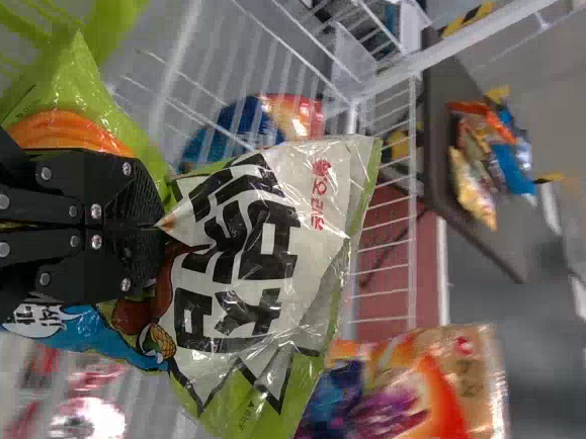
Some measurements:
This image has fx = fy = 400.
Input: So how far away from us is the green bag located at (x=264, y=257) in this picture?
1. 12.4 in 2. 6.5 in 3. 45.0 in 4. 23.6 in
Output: 2.
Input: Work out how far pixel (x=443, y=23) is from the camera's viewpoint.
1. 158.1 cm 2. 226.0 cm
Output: 2.
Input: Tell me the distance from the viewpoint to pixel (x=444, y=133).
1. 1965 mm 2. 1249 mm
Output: 2.
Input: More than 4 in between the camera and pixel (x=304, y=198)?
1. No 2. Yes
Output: 2.
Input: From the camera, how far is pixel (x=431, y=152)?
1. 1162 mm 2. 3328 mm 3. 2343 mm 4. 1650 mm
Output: 1.
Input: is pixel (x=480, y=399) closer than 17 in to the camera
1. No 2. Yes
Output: 2.
